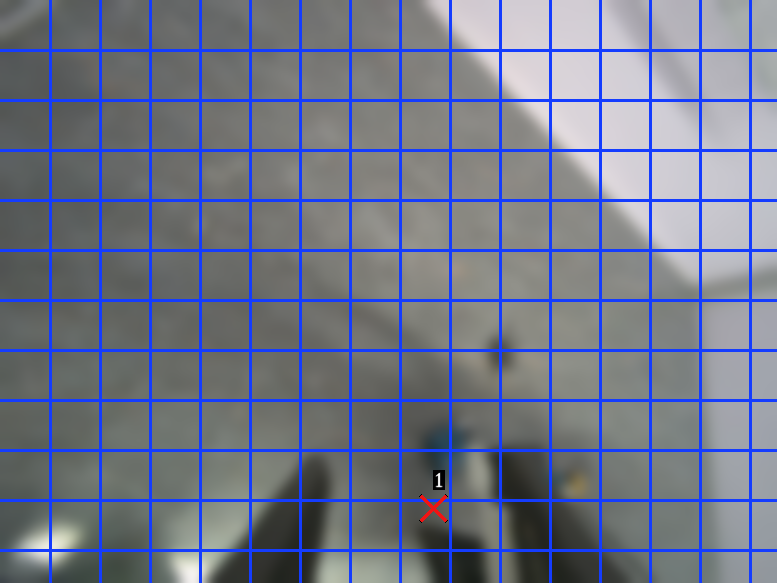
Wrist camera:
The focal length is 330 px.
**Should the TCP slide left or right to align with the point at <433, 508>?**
Right

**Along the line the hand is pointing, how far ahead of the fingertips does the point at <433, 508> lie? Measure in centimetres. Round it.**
14 cm

